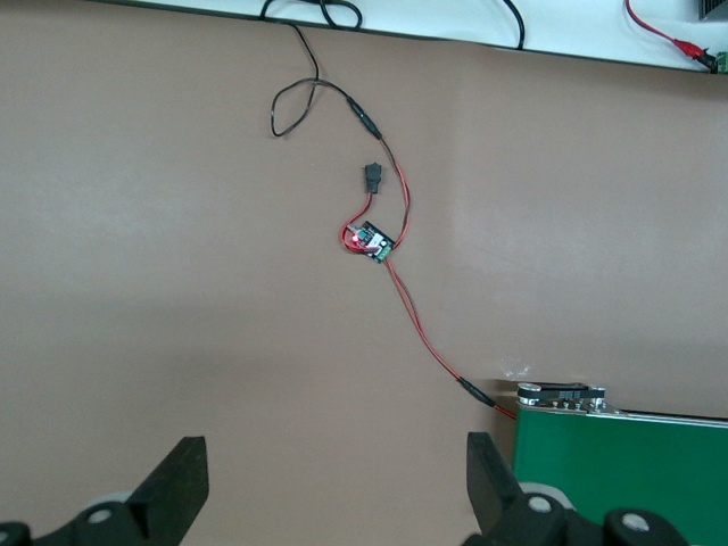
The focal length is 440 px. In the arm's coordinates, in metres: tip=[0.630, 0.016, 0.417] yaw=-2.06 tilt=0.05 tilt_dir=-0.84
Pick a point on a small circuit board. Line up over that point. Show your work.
Small circuit board: at (370, 236)
Going straight down, the gripper lands at: (355, 311)
Error right in the image ≈ 0.022 m
Error up in the image ≈ 0.100 m
Image right, in the arm's axes = (cos(yaw), sin(yaw)) = (cos(-2.06), sin(-2.06)) = (-0.470, -0.883)
Image up, in the arm's axes = (-sin(yaw), cos(yaw)) = (0.883, -0.470)
Move = error right × image right + error up × image up = 0.022 × (-0.470, -0.883) + 0.100 × (0.883, -0.470) = (0.078, -0.066) m
New position = tip + move = (0.630, 0.016) + (0.078, -0.066) = (0.708, -0.050) m
Distance to move = √(0.078² + (-0.066)²) = 0.102 m
Lined up before the move (within 0.02 m)? 0.102 ≥ 0.02, so no
